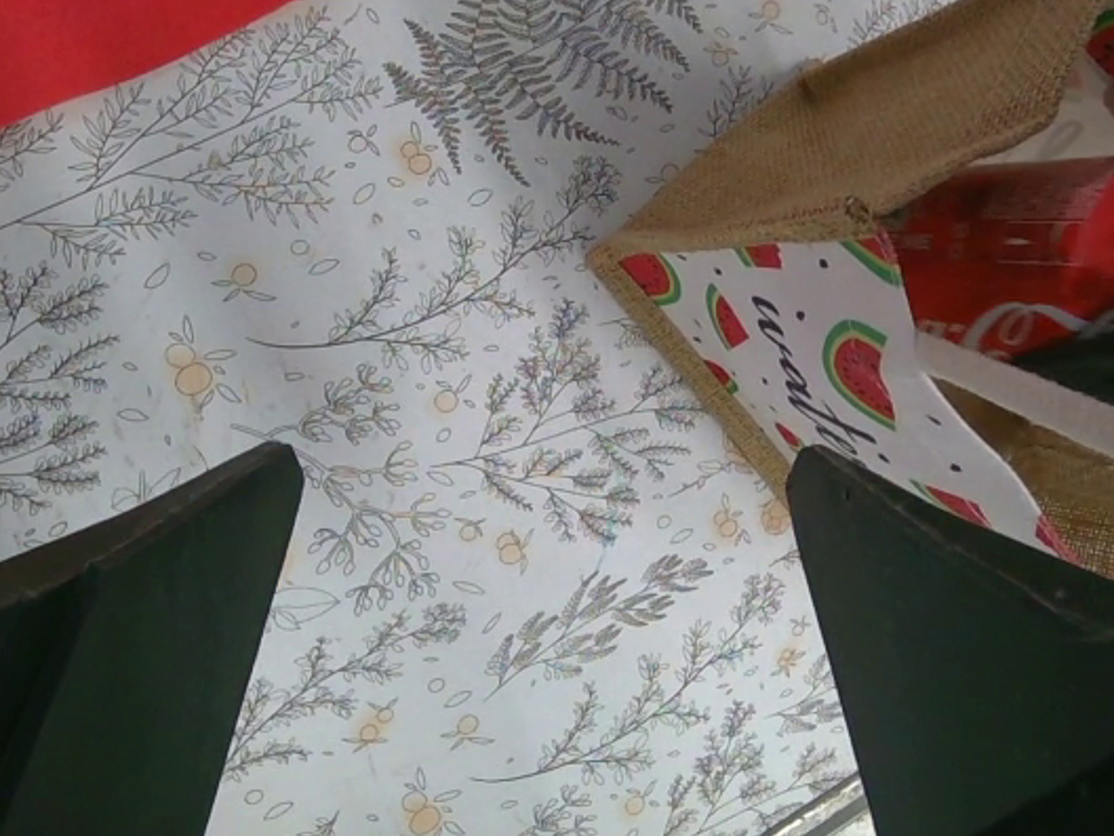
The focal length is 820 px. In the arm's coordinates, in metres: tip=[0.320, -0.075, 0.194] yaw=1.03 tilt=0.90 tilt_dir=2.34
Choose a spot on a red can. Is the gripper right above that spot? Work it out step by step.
Red can: at (1026, 257)
Going straight down, the gripper lands at: (405, 394)
Gap right in the image ≈ 0.142 m
Gap up in the image ≈ 0.043 m
Image right, in the arm's axes = (cos(yaw), sin(yaw)) = (cos(1.03), sin(1.03)) = (0.515, 0.857)
Image up, in the arm's axes = (-sin(yaw), cos(yaw)) = (-0.857, 0.515)
Move = gap right · image right + gap up · image up = 0.142 · (0.515, 0.857) + 0.043 · (-0.857, 0.515) = (0.036, 0.144) m
New position = tip + move = (0.320, -0.075) + (0.036, 0.144) = (0.356, 0.069) m
Distance to move = √(0.036² + 0.144²) = 0.148 m
Lined up (within 0.02 m)? 0.148 ≥ 0.02, so no
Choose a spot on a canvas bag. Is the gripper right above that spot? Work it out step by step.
Canvas bag: at (750, 270)
Going straight down, the gripper lands at: (405, 394)
Gap right in the image ≈ 0.090 m
Gap up in the image ≈ 0.042 m
Image right, in the arm's axes = (cos(yaw), sin(yaw)) = (cos(1.03), sin(1.03)) = (0.515, 0.857)
Image up, in the arm's axes = (-sin(yaw), cos(yaw)) = (-0.857, 0.515)
Move = gap right · image right + gap up · image up = 0.090 · (0.515, 0.857) + 0.042 · (-0.857, 0.515) = (0.010, 0.099) m
New position = tip + move = (0.320, -0.075) + (0.010, 0.099) = (0.330, 0.024) m
Distance to move = √(0.010² + 0.099²) = 0.100 m
Lined up (within 0.02 m)? 0.100 ≥ 0.02, so no
